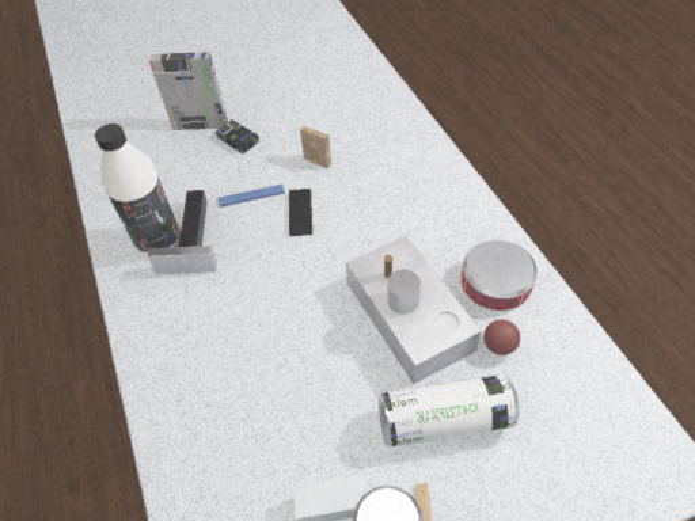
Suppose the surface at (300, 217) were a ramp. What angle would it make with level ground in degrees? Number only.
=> 0
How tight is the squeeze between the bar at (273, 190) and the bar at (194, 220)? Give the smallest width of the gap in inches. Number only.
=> 0.6
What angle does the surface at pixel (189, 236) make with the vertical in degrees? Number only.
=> 89
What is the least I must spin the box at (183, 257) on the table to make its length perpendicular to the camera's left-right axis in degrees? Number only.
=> 88
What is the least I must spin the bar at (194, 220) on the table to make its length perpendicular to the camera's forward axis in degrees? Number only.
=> 87
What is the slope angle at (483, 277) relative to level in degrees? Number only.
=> 1
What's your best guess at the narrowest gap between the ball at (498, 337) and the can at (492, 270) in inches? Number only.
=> 1.0
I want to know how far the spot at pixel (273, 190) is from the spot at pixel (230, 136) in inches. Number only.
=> 4.9
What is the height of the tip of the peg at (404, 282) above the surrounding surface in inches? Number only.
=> 1.4
